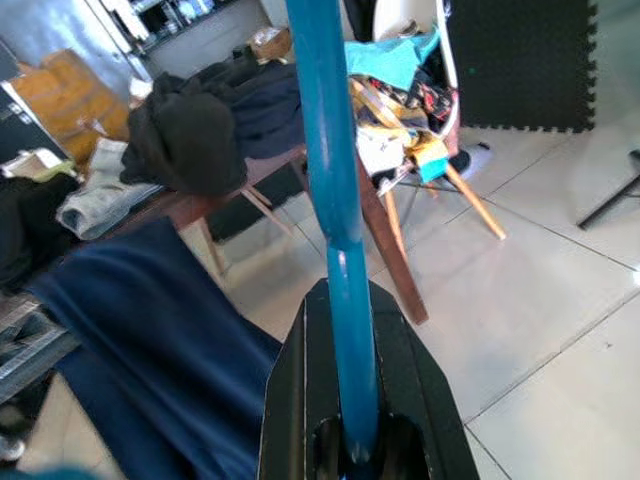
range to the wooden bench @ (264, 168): 0.737 meters.
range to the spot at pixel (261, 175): 0.740 meters.
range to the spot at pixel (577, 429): 0.821 meters.
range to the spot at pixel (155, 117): 0.708 meters.
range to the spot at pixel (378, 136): 0.968 meters.
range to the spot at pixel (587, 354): 0.908 meters.
